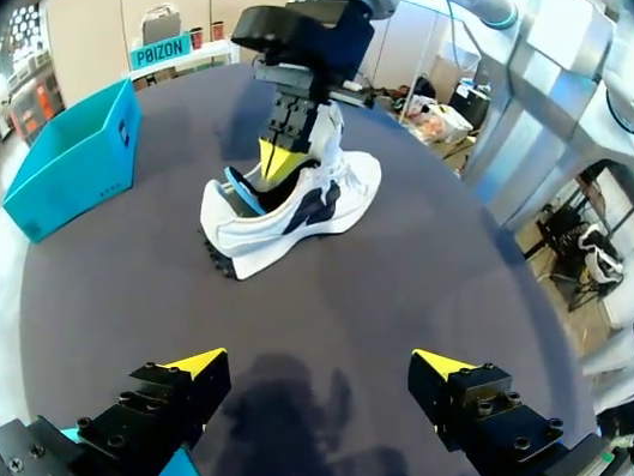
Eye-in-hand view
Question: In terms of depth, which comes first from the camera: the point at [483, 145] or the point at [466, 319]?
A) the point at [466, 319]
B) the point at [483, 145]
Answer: A

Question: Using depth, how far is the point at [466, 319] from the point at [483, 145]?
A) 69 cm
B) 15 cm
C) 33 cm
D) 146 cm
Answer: A

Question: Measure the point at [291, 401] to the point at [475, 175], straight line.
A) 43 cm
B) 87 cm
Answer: B

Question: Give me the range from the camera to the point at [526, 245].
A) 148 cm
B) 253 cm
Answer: A

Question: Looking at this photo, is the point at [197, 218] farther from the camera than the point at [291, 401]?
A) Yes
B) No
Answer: A

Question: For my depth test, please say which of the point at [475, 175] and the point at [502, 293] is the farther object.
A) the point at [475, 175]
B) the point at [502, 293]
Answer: A

